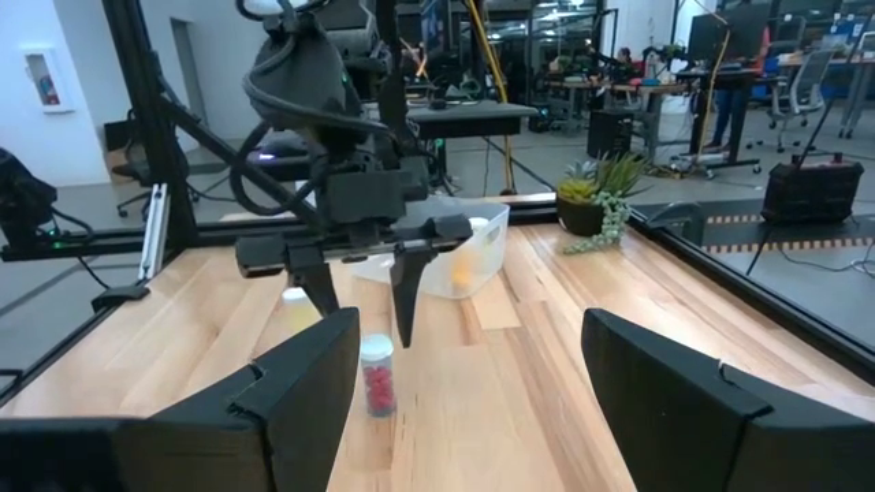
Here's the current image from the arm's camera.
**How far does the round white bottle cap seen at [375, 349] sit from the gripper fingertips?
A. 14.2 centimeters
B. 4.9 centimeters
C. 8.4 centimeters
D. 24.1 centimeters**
D

